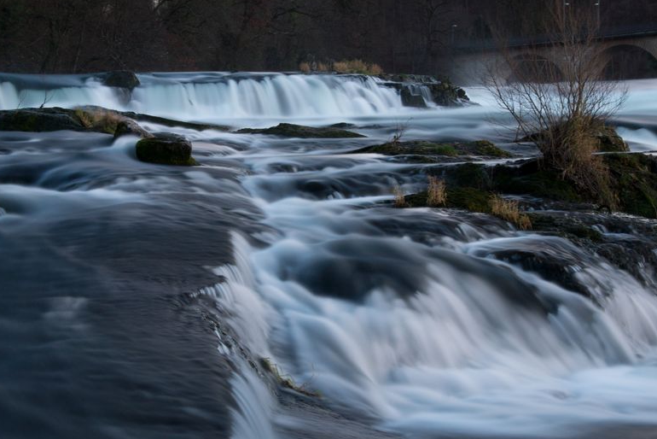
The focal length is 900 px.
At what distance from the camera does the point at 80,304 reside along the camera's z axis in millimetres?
5643

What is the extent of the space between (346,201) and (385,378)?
490 centimetres

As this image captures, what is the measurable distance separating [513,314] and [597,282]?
1.26 m

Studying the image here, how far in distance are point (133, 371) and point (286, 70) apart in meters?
41.8

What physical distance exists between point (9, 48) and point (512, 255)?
85.4ft

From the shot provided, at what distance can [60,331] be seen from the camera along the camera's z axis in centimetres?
511

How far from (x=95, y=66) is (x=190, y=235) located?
27.1 metres

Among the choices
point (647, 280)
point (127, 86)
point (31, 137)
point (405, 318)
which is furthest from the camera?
point (127, 86)

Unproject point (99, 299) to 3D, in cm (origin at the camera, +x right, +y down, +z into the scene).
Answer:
(-147, 51, 575)

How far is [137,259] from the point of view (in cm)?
688

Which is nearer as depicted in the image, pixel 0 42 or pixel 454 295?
pixel 454 295

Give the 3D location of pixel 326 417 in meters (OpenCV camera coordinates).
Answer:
(-0.01, 1.13, 5.13)

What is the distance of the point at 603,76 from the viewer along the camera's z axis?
1399cm

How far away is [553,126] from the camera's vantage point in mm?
11495

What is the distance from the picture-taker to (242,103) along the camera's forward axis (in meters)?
26.7

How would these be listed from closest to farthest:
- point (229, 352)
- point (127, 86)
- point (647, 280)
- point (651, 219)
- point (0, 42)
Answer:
point (229, 352), point (647, 280), point (651, 219), point (127, 86), point (0, 42)

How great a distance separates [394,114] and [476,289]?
2103cm

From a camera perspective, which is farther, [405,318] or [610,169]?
[610,169]

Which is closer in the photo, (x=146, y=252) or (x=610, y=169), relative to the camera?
(x=146, y=252)

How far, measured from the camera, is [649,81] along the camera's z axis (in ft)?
158

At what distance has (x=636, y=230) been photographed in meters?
10.0

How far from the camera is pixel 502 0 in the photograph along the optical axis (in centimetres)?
7436

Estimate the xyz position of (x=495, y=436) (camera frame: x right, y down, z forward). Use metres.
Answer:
(0.96, 1.25, 5.19)
